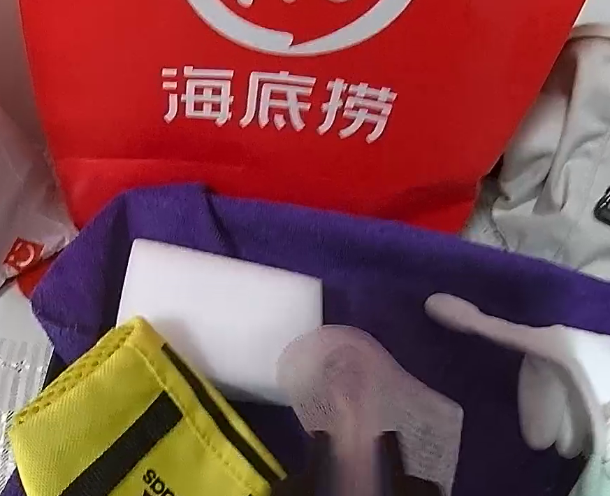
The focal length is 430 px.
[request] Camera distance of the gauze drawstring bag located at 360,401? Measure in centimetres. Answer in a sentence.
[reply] From the viewpoint of this photo, the gauze drawstring bag located at 360,401 is 12.2 centimetres away.
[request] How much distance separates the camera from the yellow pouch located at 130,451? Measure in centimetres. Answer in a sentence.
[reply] The range from the camera to the yellow pouch located at 130,451 is 10.6 centimetres.
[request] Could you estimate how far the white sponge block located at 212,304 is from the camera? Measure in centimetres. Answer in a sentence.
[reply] The white sponge block located at 212,304 appears at a camera distance of 15.2 centimetres.
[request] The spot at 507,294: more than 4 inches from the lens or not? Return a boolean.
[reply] true
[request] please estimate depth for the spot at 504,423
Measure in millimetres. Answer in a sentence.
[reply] The distance from the camera to the spot at 504,423 is 185 millimetres.
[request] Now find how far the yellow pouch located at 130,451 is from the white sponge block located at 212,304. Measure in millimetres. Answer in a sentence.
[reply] The distance of the white sponge block located at 212,304 from the yellow pouch located at 130,451 is about 61 millimetres.
